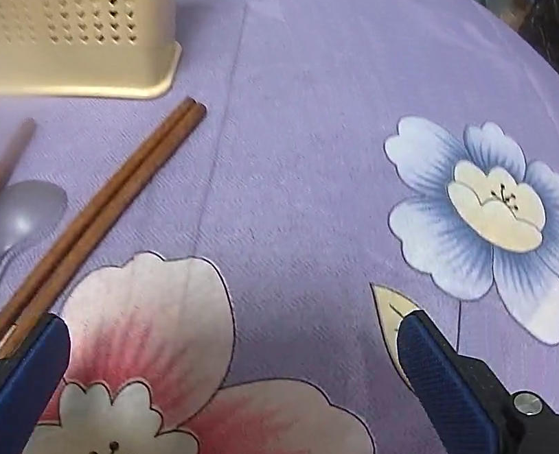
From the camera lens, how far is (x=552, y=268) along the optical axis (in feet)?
0.609

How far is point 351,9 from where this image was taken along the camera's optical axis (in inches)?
12.14

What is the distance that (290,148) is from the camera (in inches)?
8.12

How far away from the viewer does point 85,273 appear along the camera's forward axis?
0.497ft

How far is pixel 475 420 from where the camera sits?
7.3cm

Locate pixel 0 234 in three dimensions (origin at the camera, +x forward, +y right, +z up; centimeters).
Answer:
(15.2, -11.9, -0.5)

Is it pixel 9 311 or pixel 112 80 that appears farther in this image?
pixel 112 80

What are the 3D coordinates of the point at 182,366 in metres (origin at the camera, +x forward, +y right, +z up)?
(0.138, -0.033, -0.049)

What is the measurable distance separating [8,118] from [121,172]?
88 millimetres

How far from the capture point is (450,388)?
86 mm

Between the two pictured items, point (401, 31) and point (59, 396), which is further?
point (401, 31)

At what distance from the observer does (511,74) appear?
29.1cm

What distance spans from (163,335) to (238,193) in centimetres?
7.2

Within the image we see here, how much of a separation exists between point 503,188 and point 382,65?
11.5 cm

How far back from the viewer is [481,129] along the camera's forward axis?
240 mm

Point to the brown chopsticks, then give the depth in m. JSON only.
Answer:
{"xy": [95, 229], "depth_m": 0.159}

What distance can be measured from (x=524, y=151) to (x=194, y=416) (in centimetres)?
23.9

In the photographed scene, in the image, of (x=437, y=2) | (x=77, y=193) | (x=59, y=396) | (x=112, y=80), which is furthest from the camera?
(x=437, y=2)
